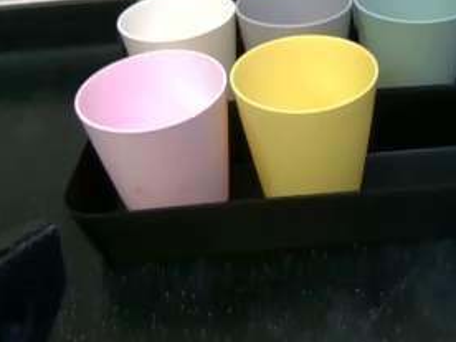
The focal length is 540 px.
- Listing them right to left as the camera sees them, which should I name first, the pink cup at (x=152, y=104) or the yellow cup at (x=306, y=75)?
- the yellow cup
- Starting your eye at the yellow cup at (x=306, y=75) in the image and moving it to the pink cup at (x=152, y=104), does your gaze move right or left?
- left
